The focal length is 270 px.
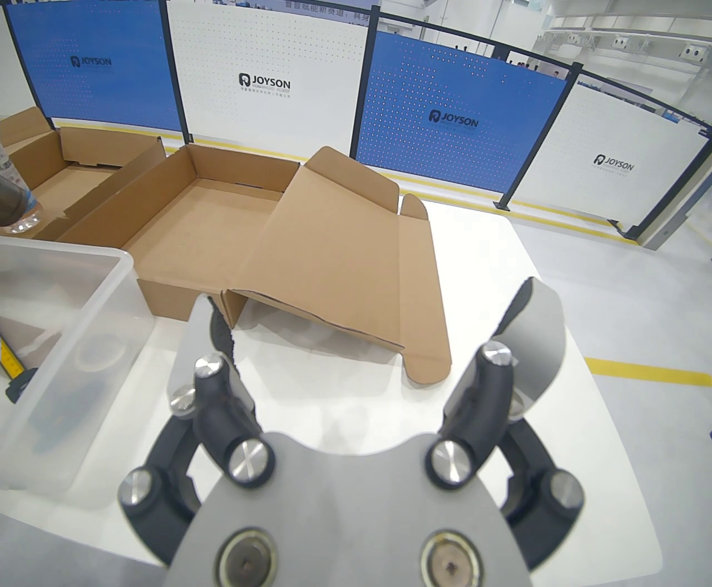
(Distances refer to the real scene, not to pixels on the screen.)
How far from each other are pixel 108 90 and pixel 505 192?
3665 millimetres

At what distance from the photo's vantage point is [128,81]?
6.694ft

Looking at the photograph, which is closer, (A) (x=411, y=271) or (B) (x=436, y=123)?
(A) (x=411, y=271)

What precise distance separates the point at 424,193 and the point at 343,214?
7.064ft

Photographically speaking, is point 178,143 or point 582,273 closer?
point 582,273

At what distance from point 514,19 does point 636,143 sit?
1.48 metres

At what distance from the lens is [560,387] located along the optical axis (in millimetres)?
323

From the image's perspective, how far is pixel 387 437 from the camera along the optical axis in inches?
10.11

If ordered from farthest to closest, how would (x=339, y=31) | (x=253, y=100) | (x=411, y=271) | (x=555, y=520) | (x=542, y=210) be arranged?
(x=542, y=210)
(x=253, y=100)
(x=339, y=31)
(x=411, y=271)
(x=555, y=520)

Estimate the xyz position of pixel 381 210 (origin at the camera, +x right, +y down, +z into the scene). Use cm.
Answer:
(5.0, -13.5, 50.5)

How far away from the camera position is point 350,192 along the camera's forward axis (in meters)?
0.50

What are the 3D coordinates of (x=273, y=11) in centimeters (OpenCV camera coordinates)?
(-56.1, -186.0, 170.2)

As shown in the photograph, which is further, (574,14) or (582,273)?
(574,14)

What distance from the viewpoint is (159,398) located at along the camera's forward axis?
0.25 metres

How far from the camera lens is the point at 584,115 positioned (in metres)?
1.93

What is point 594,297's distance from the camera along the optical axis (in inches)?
68.50

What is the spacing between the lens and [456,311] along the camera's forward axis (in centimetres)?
38.4

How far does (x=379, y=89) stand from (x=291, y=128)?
799 mm

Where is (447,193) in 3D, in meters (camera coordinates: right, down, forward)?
(0.856, -0.824, 2.451)

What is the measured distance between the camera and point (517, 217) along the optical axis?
2351 mm

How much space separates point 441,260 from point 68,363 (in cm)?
46.7

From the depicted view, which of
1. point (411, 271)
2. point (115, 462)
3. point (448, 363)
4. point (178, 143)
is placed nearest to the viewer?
point (115, 462)

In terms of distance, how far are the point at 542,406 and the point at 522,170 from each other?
261.1 centimetres
